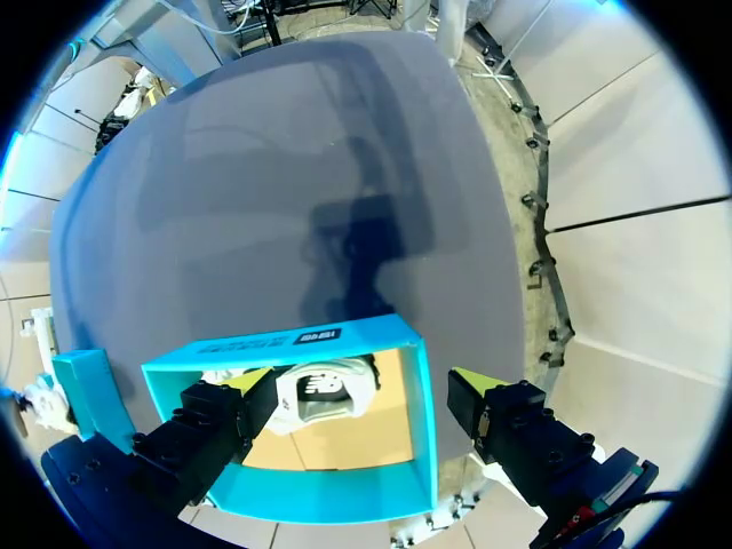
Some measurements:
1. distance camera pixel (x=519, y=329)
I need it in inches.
approximately 14.5 inches
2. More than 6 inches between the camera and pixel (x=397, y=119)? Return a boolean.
true
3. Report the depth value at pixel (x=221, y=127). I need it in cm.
approximately 34.4 centimeters
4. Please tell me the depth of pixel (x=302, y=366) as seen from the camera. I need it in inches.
approximately 10.8 inches
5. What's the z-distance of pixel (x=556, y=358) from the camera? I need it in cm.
approximately 119.2 centimeters
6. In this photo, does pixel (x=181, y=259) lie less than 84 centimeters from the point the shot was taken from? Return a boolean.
true
